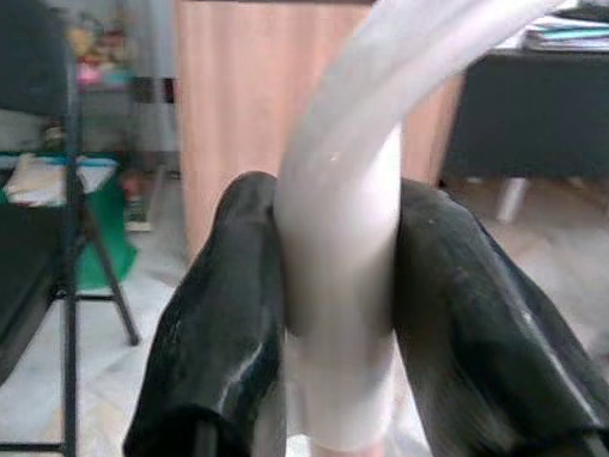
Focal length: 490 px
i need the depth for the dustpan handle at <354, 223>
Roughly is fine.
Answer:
7 cm.
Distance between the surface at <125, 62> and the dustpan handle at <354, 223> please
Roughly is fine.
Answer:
124 cm.
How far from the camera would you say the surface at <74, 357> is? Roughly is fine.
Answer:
71 cm.
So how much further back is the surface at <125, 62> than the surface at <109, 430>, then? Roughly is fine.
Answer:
26 cm.
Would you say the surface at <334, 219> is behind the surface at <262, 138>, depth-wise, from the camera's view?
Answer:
No.
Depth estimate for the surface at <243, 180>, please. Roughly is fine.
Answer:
9 cm.
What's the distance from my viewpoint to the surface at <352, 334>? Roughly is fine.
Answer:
9 cm.
